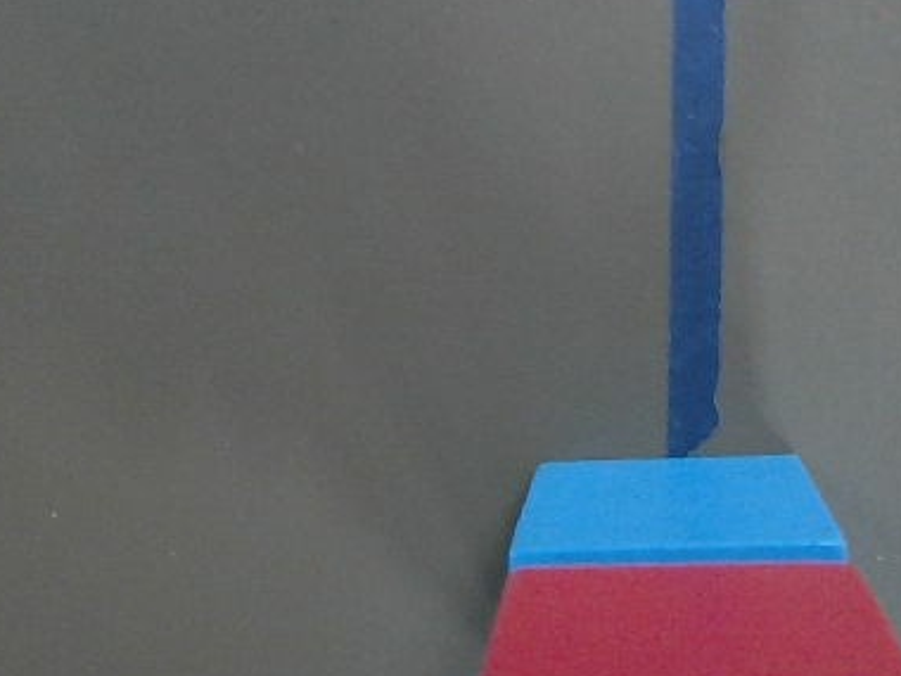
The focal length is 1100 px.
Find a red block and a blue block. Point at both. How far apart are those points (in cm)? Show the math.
Red block: pixel (615, 662), depth ≈ 13.4 cm
Blue block: pixel (740, 508), depth ≈ 18.1 cm
Gap in the image plane ≈ 2.2 cm
Depth gap = 18.1 − 13.4 = 4.7 cm
Straight-line distance = √(gap in the image plane² + depth gap²) = √(2.2² + 4.7²) = 5.2 cm
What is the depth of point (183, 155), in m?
0.210
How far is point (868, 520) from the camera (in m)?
0.211
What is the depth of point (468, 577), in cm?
21.3
